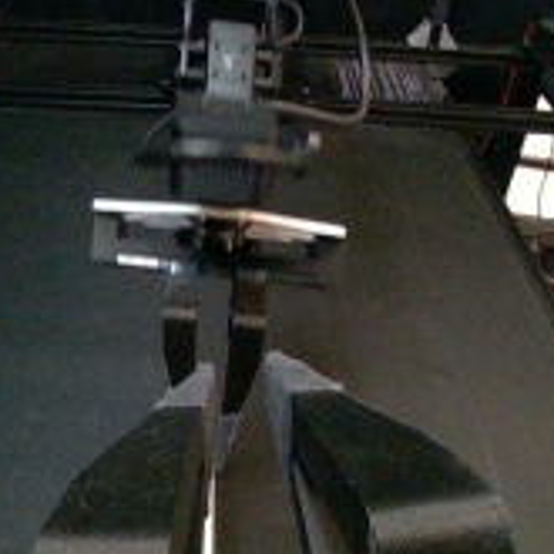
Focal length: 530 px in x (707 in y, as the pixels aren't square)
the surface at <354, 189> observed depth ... 25.5 inches
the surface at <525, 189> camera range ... 45.1 inches
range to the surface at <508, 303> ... 21.7 inches
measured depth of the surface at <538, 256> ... 35.2 inches
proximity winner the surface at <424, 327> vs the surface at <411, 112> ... the surface at <424, 327>
